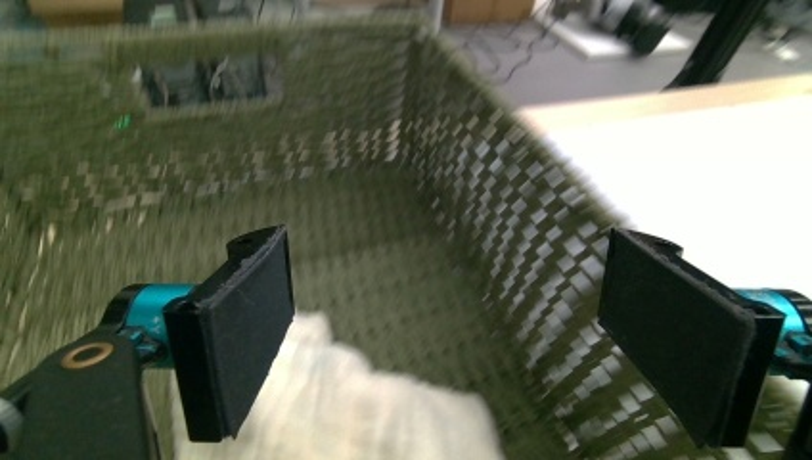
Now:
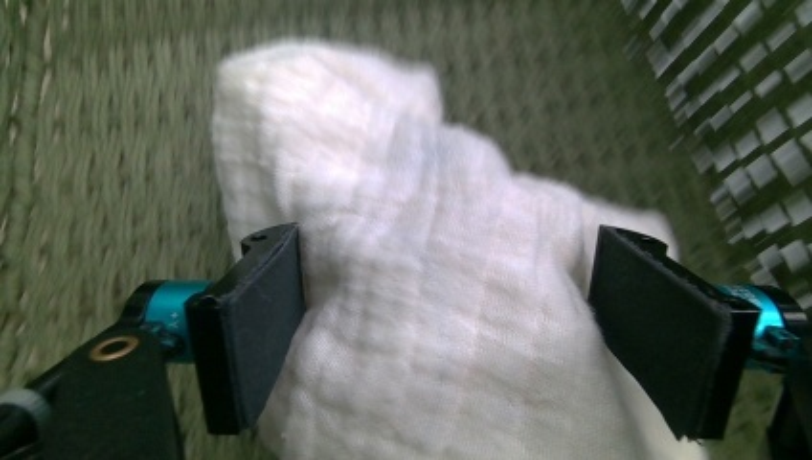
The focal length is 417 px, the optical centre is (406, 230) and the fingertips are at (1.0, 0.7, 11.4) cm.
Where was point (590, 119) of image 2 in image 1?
[433, 326]
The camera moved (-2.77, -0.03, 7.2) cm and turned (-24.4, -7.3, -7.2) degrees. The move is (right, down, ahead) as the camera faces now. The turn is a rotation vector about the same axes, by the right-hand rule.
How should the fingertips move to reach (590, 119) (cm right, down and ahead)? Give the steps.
In image 1: (433, 326)
Lens distortion: small
Corrected for the turn = (433, 326) rotated by (24.4, 7.3, 7.2) degrees = (486, 152)
Shift in x = 486 - 590 = -104 px
Pixels from centre = 486 - 406 = 80 px
Depth = (focal length * move right - pixels from centre * move ahead) / shift = (417 * (-2.77) - 80 * 7.2) / (-104) = (-1155.09 - 576) / (-104) = -1731.09 / (-104) = 16.6 cm
Right of the camera = (x - centre x) * depth / focal length = (590 - 406) * 16.6 / 417 = 7.3 cm
Down from the camera = (y - centre y) * depth / focal length = (119 - 230) * 16.6 / 417 = -4.4 cm
From the fingertips = (right, down, depth) - fingertips = (7.3, -4.4, 16.6) - (1.0, 0.7, 11.4) = (6.3, -5.1, 5.2) cm
Is that point where the fingertips would close? no
